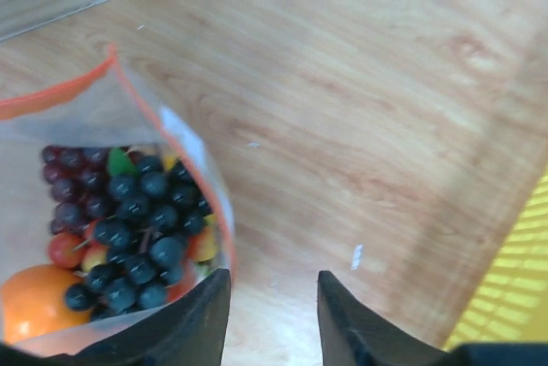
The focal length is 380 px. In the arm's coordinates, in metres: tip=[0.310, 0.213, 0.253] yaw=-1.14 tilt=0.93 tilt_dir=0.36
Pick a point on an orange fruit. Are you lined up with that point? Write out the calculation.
Orange fruit: pixel (36, 311)
Going straight down, the gripper lands at: (262, 265)
Error right in the picture: about -0.151 m
Error up in the picture: about -0.026 m
Picture right, in the arm's axes = (cos(yaw), sin(yaw)) = (cos(-1.14), sin(-1.14)) = (0.418, -0.909)
Picture up, in the arm's axes = (-sin(yaw), cos(yaw)) = (0.909, 0.418)
Move = error right * picture right + error up * picture up = -0.151 * (0.418, -0.909) + (-0.026) * (0.909, 0.418) = (-0.087, 0.126) m
Target = tip + move = (0.310, 0.213) + (-0.087, 0.126) = (0.223, 0.339) m
Distance to move = sqrt((-0.087)^2 + 0.126^2) = 0.153 m
Lined up (within 0.02 m)? 0.153 >= 0.02, so no
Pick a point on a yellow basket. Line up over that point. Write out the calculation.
Yellow basket: pixel (538, 293)
Going straight down, the gripper lands at: (262, 265)
Error right in the picture: about 0.210 m
Error up in the picture: about -0.020 m
Picture right, in the arm's axes = (cos(yaw), sin(yaw)) = (cos(-1.14), sin(-1.14)) = (0.418, -0.909)
Picture up, in the arm's axes = (-sin(yaw), cos(yaw)) = (0.909, 0.418)
Move = error right * picture right + error up * picture up = 0.210 * (0.418, -0.909) + (-0.020) * (0.909, 0.418) = (0.070, -0.199) m
Target = tip + move = (0.310, 0.213) + (0.070, -0.199) = (0.380, 0.014) m
Distance to move = sqrt(0.070^2 + (-0.199)^2) = 0.211 m
Lined up before the move (within 0.02 m)? 0.211 >= 0.02, so no
